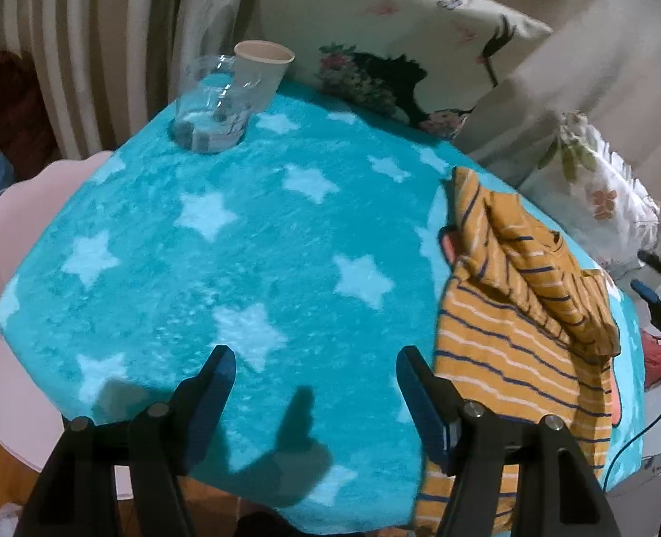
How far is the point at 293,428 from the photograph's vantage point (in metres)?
0.18

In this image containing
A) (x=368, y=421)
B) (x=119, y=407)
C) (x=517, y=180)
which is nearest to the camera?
(x=119, y=407)

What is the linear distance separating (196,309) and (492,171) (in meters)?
0.57

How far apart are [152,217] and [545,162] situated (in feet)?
1.95

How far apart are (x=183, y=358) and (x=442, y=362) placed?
207mm

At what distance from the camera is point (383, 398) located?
0.691 ft

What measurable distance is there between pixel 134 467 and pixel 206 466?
5.39 inches

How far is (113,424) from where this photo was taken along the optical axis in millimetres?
61

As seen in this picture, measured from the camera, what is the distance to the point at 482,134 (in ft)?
1.49

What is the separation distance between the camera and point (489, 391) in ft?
0.74

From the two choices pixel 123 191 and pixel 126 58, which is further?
pixel 126 58

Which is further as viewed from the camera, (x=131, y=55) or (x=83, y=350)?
(x=131, y=55)

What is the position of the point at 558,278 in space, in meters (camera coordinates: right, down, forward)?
(0.293, 0.011, 0.294)

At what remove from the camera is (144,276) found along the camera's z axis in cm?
19.5

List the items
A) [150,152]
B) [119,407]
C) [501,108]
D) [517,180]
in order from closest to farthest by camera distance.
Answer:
[119,407] < [150,152] < [501,108] < [517,180]

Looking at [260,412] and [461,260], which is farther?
[461,260]

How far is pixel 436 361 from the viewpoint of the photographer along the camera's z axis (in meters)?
0.24

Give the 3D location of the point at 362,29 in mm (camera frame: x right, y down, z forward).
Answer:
(43, -291, 269)

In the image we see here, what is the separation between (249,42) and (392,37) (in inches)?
7.01

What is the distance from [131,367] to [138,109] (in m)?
0.52

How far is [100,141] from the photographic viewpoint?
0.58m

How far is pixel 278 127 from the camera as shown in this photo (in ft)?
1.08

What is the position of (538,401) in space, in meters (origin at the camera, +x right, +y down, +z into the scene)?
(0.235, 0.146, 0.243)
